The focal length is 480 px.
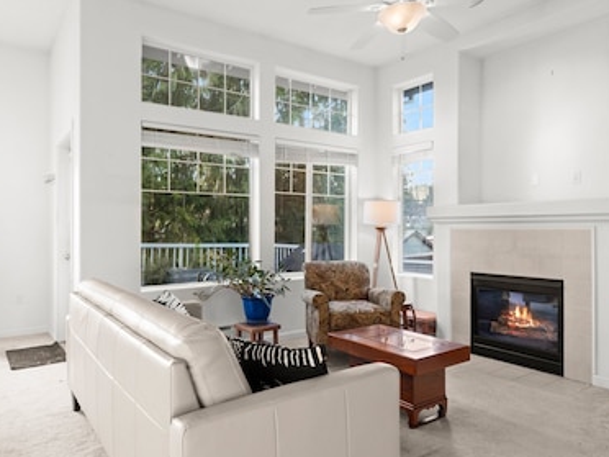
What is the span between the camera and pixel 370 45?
5.43 m

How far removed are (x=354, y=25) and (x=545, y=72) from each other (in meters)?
1.91

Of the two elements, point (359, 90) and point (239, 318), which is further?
point (359, 90)

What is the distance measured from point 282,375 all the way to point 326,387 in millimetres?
172

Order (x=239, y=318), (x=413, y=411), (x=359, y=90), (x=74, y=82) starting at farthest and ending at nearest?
(x=359, y=90), (x=239, y=318), (x=74, y=82), (x=413, y=411)

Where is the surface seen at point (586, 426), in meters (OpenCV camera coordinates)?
(1.72, 1.22, 2.98)

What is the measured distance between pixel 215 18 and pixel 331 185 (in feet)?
7.51

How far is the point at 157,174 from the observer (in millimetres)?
4708

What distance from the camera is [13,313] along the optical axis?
5268 millimetres

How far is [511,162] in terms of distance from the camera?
5032 mm

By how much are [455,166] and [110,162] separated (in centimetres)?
341

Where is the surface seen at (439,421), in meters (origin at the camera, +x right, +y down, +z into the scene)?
(0.84, 1.20, 3.00)

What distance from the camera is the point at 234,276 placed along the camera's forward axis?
4632 millimetres

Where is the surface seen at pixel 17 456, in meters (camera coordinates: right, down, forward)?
(-1.54, 1.22, 2.50)

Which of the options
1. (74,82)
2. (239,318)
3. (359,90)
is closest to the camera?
(74,82)

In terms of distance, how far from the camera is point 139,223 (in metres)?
4.37

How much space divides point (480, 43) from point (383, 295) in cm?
270

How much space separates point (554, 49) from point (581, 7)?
54 centimetres

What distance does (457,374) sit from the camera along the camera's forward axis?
4.02 metres

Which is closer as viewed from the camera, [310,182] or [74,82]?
[74,82]

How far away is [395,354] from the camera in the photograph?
2.94m

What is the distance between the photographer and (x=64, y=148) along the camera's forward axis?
5011mm
